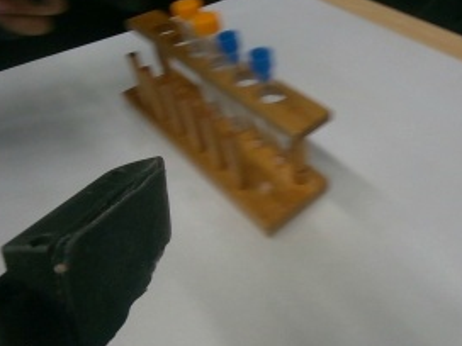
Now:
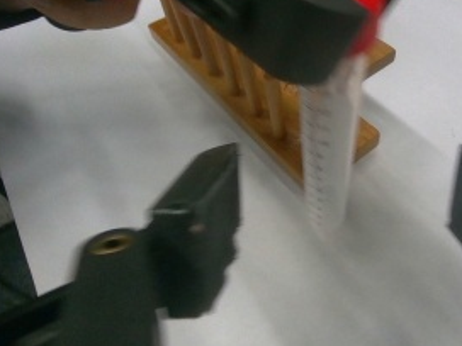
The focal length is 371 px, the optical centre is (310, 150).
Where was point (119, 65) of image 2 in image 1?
[95, 129]
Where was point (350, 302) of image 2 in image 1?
[305, 329]
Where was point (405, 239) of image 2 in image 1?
[352, 271]
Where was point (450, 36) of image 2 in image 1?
[390, 92]
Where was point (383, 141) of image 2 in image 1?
[332, 186]
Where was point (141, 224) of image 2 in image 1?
hidden
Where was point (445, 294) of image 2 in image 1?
[387, 315]
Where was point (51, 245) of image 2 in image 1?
hidden
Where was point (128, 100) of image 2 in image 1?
[103, 161]
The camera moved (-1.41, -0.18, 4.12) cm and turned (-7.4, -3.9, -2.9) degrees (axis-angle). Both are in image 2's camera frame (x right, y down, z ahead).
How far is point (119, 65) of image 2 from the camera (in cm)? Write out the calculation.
Match in image 1: (95, 129)
Lens distortion: small
With the camera's turn undone = (95, 129) rotated by (7.4, 3.9, 2.9) degrees = (127, 72)
Shift in x = 127 - 119 = 8 px, too small to triangulate
Depth ≈ 33.9 cm
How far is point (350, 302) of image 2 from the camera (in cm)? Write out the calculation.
Match in image 1: (305, 329)
Lens distortion: small
With the camera's turn undone = (305, 329) rotated by (7.4, 3.9, 2.9) degrees = (322, 273)
Shift in y = 273 - 302 = -29 px
Pixels from centre = 273 - 150 = 123 px
Depth = (focal length × move down - pixels from centre × move ahead) / shift = (371 × (-0.18) - 123 × 4.12) / (-29) = (-66.78 - 506.76) / (-29) = -573.54 / (-29) = 19.8 cm
